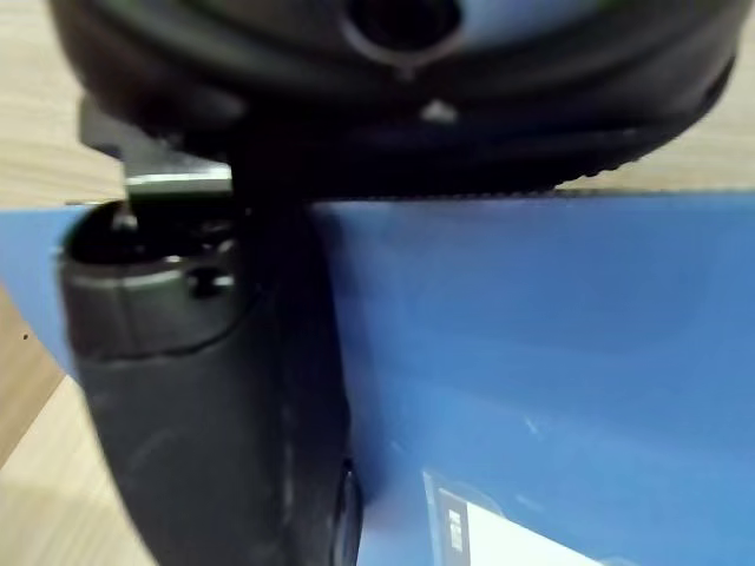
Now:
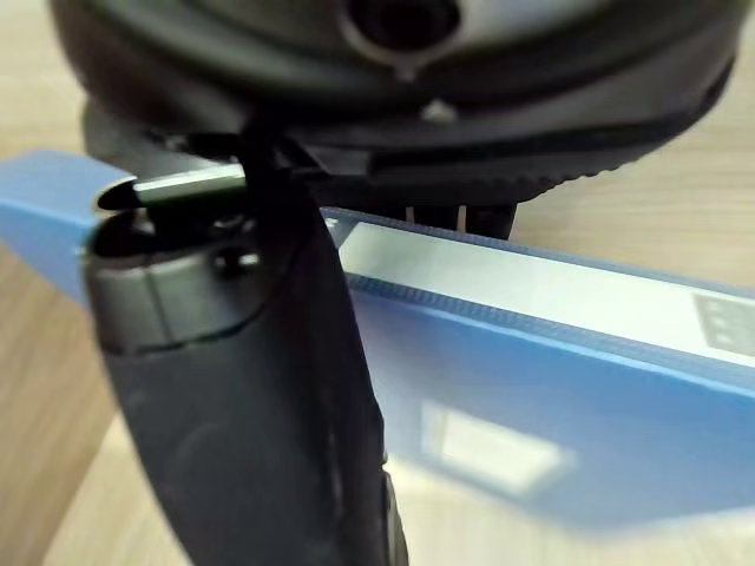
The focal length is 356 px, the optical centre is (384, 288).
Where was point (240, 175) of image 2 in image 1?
moved
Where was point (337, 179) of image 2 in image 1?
on the gripper
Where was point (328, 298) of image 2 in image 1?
on the gripper
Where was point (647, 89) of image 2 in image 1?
on the gripper
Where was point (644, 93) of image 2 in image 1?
on the gripper
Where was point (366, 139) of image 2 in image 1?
on the gripper
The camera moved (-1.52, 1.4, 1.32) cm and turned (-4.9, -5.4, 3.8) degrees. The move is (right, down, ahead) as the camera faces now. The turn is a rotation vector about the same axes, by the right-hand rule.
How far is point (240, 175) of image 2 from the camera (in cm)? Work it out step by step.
In image 1: it moved, so can't triangulate
Depth by eye ~ 5.1 cm
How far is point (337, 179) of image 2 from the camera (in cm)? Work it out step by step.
In image 1: it moves with the camera, so can't triangulate
Depth by eye ~ 6.2 cm
